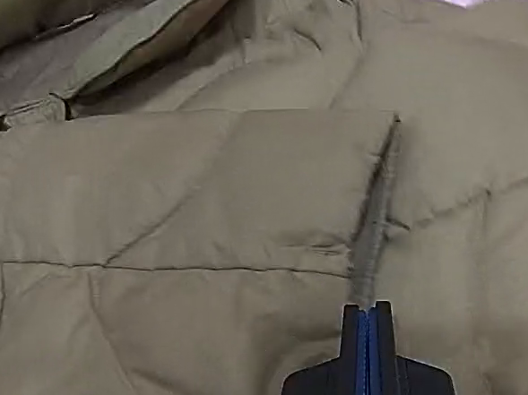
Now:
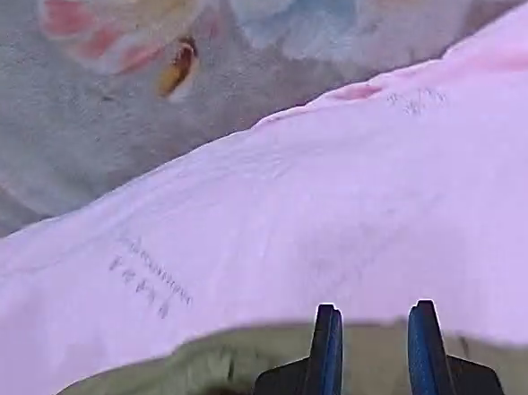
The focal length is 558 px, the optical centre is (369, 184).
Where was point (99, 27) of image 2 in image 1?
out of view
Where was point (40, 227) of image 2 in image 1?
out of view
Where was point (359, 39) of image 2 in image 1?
out of view
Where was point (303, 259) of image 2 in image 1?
hidden
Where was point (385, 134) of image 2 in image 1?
out of view
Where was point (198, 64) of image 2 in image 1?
out of view
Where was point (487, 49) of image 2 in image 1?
out of view
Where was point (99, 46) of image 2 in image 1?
out of view
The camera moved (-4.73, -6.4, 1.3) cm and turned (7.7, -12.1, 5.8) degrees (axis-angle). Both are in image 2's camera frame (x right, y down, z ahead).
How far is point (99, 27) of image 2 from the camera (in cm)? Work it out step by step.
In image 1: out of view, so can't triangulate
Depth ≈ 36.5 cm
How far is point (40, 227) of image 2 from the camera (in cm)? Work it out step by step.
In image 1: out of view, so can't triangulate
Depth ≈ 48.3 cm
